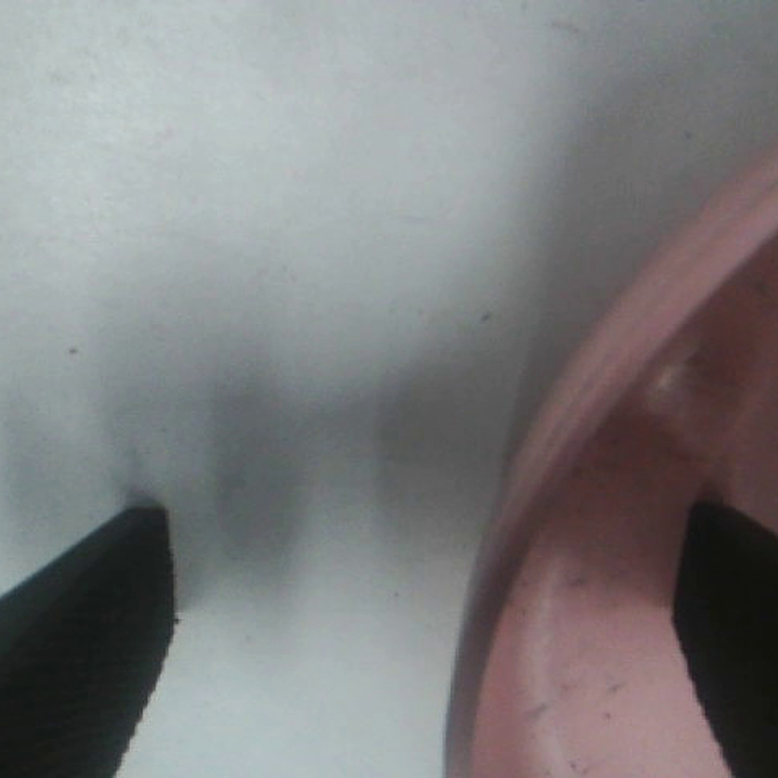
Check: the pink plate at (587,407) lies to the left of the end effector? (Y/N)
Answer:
N
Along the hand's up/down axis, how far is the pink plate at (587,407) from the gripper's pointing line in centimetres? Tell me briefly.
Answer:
Approximately 2.6 cm up.
